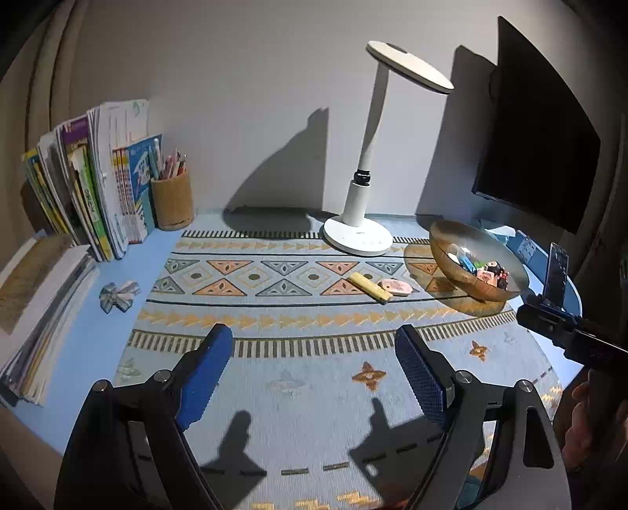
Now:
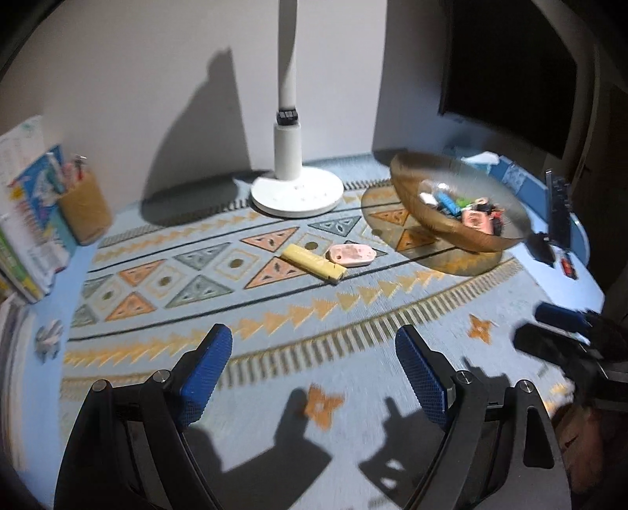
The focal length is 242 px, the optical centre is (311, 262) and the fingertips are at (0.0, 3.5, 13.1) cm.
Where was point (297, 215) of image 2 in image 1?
[358, 253]
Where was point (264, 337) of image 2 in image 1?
[334, 328]
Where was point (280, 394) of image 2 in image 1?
[343, 365]
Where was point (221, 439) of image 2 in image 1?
[298, 389]
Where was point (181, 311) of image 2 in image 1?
[269, 300]
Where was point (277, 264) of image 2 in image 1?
[344, 284]
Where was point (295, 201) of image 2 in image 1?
[358, 243]
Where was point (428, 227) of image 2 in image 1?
[450, 278]
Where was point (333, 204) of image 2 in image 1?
[385, 251]
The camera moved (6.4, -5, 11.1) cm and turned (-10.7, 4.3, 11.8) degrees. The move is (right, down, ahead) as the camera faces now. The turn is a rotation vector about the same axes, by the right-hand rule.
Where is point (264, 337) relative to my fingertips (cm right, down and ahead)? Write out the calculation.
In image 1: (334, 328)
Lens distortion: small
Without the rotation = (334, 328) rotated by (10.7, -4.3, -11.8) degrees = (323, 277)
Shift in y = 277 - 337 = -60 px
Pixels from centre = 277 - 262 = 15 px
Depth = (focal length * move down - pixels from centre * move ahead) / shift = (242 * (-5) - 15 * 11.1) / (-60) = (-1210 - 166.5) / (-60) = -1376.5 / (-60) = 22.9 cm
Right of the camera: about -4.6 cm
Down from the camera: about 7.5 cm
Offset = (right, down, depth) - fingertips = (-4.6, 7.5, 22.9) - (0.0, 3.5, 13.1) = (-4.6, 4.0, 9.8) cm
Is that point where the fingertips would close? no
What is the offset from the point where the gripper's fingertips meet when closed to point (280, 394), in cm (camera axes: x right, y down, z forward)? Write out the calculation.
In image 1: (343, 365)
Lens distortion: too large to triangulate
Depth: about 18.4 cm
Right of the camera: about -2.7 cm
Down from the camera: about 11.4 cm
Offset = (right, down, depth) - fingertips = (-2.7, 11.4, 18.4) - (0.0, 3.5, 13.1) = (-2.7, 7.9, 5.3) cm
Is that point where the fingertips would close? no
